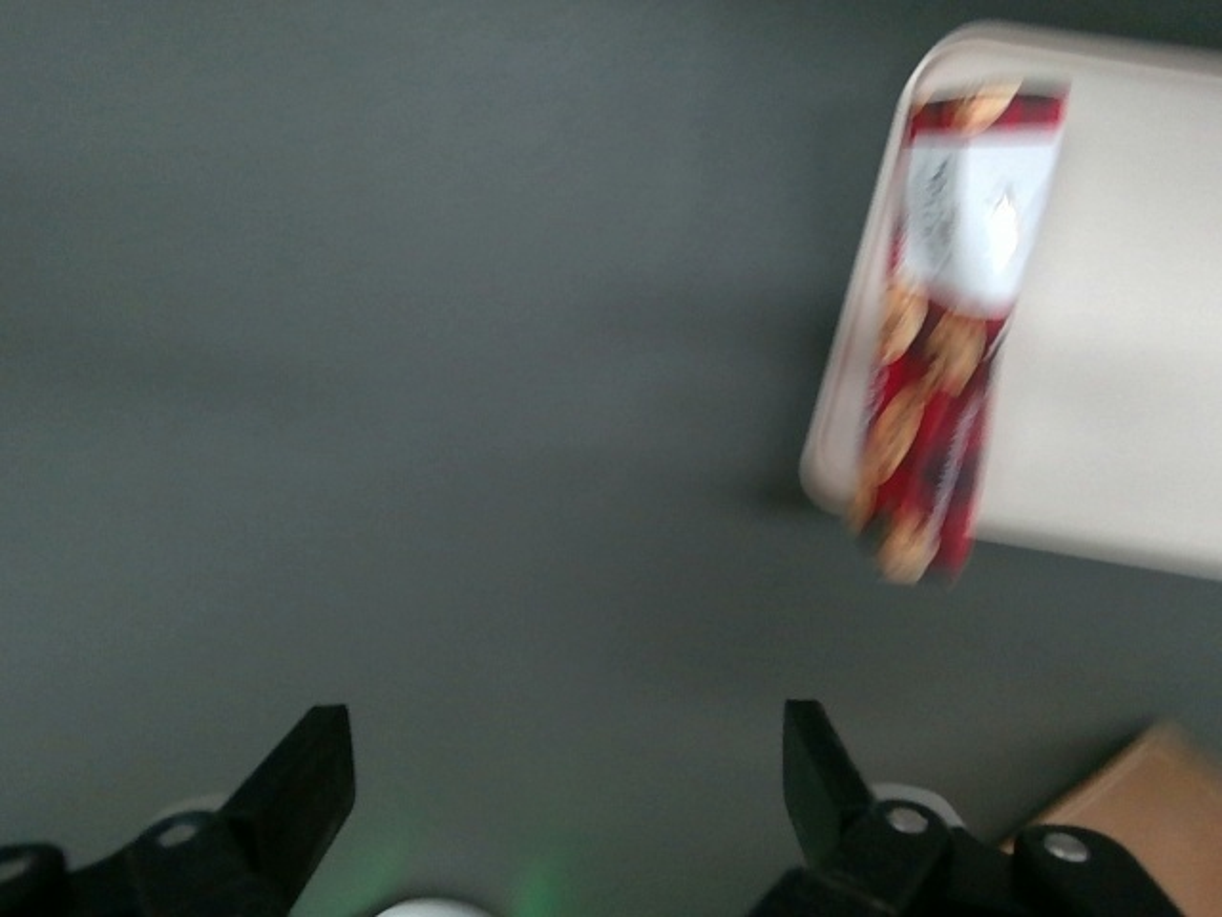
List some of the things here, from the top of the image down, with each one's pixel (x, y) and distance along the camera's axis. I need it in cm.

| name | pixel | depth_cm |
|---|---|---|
| red snack package | [976, 167] | 35.0 |
| white tray | [1106, 434] | 44.6 |
| brown cardboard box | [1161, 797] | 51.8 |

